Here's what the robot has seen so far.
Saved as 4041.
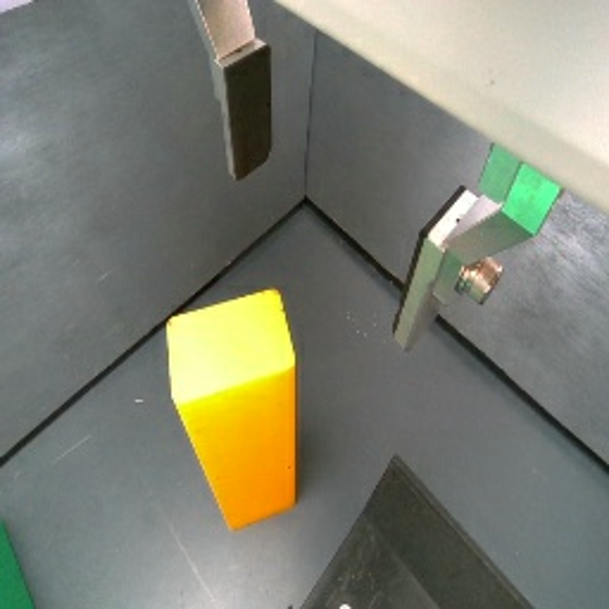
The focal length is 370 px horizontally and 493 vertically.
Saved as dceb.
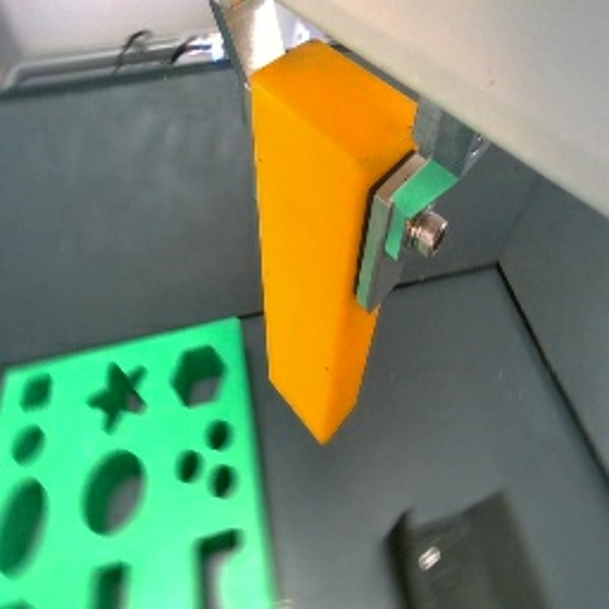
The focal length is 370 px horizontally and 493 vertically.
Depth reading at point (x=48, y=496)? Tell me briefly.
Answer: Its depth is about 12.2 in.
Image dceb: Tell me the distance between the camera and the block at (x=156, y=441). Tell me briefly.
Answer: Approximately 13.0 in.
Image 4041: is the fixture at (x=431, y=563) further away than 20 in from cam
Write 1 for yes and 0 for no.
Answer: 0
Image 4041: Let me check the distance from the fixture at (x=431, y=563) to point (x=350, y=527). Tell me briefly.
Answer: Looks like 2.2 in.
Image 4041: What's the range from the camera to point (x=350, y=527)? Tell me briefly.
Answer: I'd say 10.4 in.
